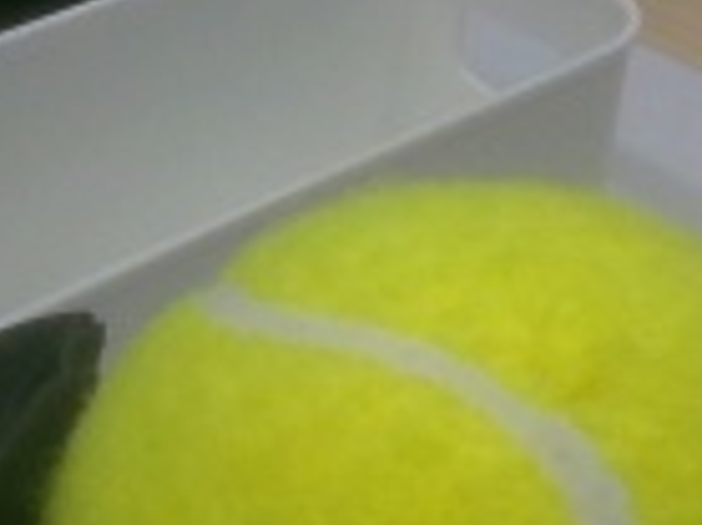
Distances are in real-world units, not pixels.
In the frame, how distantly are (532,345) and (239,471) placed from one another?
15 mm

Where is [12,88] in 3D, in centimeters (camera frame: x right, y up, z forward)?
(-7.8, 4.0, 25.6)

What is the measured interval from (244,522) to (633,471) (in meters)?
0.018

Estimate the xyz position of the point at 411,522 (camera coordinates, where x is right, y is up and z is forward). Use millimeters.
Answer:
(3, -12, 48)

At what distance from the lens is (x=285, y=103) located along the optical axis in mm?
306

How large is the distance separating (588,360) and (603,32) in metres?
0.211

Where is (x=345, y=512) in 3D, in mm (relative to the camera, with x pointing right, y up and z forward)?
(0, -11, 49)

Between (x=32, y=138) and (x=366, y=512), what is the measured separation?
0.760 feet

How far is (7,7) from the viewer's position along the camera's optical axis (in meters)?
1.055

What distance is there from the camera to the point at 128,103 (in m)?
0.276

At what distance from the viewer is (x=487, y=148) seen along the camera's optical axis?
226mm

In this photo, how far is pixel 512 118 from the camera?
0.742 ft

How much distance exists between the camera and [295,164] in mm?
318

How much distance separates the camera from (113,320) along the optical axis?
0.188 m

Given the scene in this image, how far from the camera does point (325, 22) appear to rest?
0.992ft

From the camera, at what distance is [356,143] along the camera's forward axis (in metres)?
0.328
